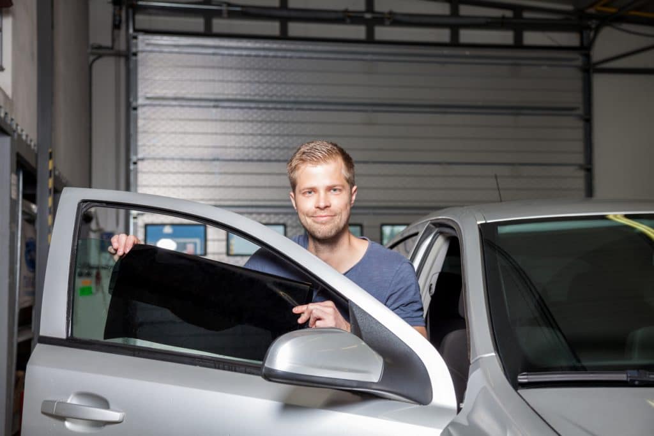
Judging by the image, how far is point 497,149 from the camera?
10.8 metres

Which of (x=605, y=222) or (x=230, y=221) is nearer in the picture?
(x=230, y=221)

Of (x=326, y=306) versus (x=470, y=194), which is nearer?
(x=326, y=306)

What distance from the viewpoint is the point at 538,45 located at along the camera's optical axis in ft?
36.8

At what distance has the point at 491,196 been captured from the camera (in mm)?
10844

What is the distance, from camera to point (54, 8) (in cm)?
607

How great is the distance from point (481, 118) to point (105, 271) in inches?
378

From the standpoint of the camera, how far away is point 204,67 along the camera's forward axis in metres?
10.1

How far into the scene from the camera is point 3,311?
12.3 ft

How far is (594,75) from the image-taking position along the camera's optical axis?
11352 mm

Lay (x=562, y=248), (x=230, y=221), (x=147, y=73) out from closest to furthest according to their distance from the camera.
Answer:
(x=230, y=221)
(x=562, y=248)
(x=147, y=73)

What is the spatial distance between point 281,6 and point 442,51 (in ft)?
8.56

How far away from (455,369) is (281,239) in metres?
1.33

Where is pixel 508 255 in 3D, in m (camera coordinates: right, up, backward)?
(0.53, -0.11, -1.99)

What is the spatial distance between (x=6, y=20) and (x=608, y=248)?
3.76 meters

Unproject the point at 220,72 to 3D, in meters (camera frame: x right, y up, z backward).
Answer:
(-1.59, 2.16, -10.12)

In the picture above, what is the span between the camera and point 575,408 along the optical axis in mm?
1433

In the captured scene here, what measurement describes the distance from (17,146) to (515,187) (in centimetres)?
837

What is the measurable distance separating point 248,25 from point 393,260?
29.2ft

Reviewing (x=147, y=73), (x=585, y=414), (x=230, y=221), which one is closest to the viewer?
(x=585, y=414)

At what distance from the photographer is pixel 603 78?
448 inches

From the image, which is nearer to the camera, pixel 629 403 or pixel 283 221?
pixel 629 403

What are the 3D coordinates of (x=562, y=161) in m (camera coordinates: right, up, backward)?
(3.81, 0.92, -11.02)
